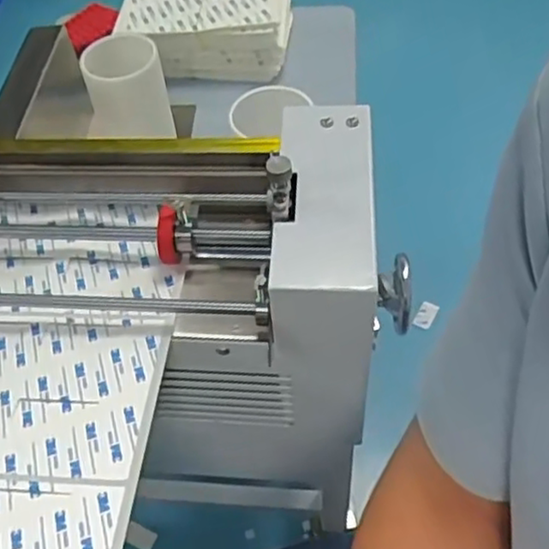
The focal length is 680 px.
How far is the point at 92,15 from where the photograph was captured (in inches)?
42.03

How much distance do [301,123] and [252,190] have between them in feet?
0.239

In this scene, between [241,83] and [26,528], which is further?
[241,83]

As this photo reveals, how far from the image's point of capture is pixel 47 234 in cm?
55.2

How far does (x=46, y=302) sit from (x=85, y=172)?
0.132m

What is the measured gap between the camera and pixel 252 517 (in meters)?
1.183

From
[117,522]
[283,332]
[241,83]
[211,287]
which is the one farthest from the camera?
[241,83]

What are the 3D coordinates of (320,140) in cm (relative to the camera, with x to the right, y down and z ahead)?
(3.6, -10.8, 53.8)

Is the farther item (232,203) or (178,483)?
(178,483)

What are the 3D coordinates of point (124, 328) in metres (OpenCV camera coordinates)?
(-0.115, 0.041, 0.517)

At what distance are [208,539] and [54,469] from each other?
0.790 meters

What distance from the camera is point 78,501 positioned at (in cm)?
42.9

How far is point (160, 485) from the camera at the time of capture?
1.027m

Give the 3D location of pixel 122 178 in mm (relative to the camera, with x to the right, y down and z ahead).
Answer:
(-133, -84, 579)

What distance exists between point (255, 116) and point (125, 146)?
0.533 feet

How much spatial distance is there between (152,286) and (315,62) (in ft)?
2.203

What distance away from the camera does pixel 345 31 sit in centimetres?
110.1

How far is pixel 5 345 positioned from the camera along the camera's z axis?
516mm

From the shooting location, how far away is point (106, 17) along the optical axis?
1.069m

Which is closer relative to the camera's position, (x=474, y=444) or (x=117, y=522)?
(x=474, y=444)

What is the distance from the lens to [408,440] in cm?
41.2

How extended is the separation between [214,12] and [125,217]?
47.4 centimetres

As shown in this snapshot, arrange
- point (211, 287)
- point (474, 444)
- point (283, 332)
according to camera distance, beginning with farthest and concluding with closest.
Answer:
point (211, 287) → point (283, 332) → point (474, 444)
